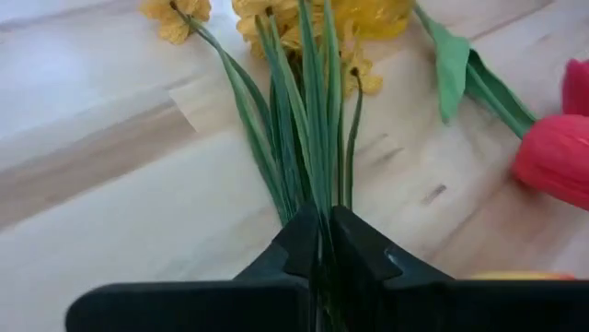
I want to know how far the green leaf at (456, 68) is from the camera. Use a full sentence. The depth of the green leaf at (456, 68) is 6.4 inches.
Which is more close to camera, the point at (125, 238) or the point at (348, 86)? Use a full sentence. For the point at (125, 238) versus the point at (348, 86), closer to the camera is the point at (125, 238).
What depth would a depth sensor at the camera report for the point at (75, 144)? Use a full sentence. Looking through the camera, the point at (75, 144) is about 4.7 inches away.
please estimate depth for the point at (138, 29)
Use a full sentence. The image puts the point at (138, 29) at a depth of 6.4 inches.
From where this photo was taken, how far away is the point at (386, 125)? Use a full sentence. Seen from the camera, the point at (386, 125) lies at a depth of 5.8 inches.
How far back from the lens is the point at (465, 58)? Use a full sentence. The z-distance from the camera to the point at (465, 58) is 6.5 inches.
How far away does the point at (276, 53) sit from the point where this was shot? Use a full sentence. The point at (276, 53) appears at a camera distance of 5.9 inches.
How much is the distance from the point at (386, 125) to the green leaf at (456, 68)? Use a full sentence. Taking depth into account, the point at (386, 125) and the green leaf at (456, 68) are 2.2 inches apart.
